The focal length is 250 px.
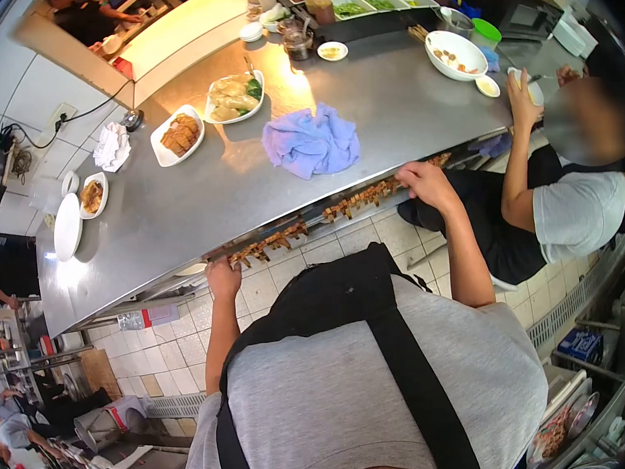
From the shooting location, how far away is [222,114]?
0.504m

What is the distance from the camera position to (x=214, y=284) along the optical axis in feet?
1.730

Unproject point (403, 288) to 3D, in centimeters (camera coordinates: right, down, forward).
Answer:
(9.5, 5.5, 24.2)

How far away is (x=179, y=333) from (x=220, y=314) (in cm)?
125.0

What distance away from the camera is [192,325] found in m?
1.405

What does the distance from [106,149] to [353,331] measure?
81.5cm

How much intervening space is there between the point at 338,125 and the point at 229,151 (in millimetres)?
256

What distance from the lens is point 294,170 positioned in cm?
49.5

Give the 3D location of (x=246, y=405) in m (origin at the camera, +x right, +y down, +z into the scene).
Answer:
(-0.060, 0.161, 0.190)

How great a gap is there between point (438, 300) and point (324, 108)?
17.72 inches

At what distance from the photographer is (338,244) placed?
4.230ft

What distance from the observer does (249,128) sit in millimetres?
541

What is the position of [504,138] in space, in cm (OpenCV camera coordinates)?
(64.0, -32.6, 60.5)

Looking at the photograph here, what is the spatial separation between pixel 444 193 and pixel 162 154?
24.35 inches

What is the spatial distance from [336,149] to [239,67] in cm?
40.9

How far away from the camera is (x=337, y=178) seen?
0.493 meters

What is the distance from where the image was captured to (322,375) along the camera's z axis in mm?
195

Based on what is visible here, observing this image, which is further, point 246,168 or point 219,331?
point 246,168

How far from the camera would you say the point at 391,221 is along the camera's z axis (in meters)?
1.264
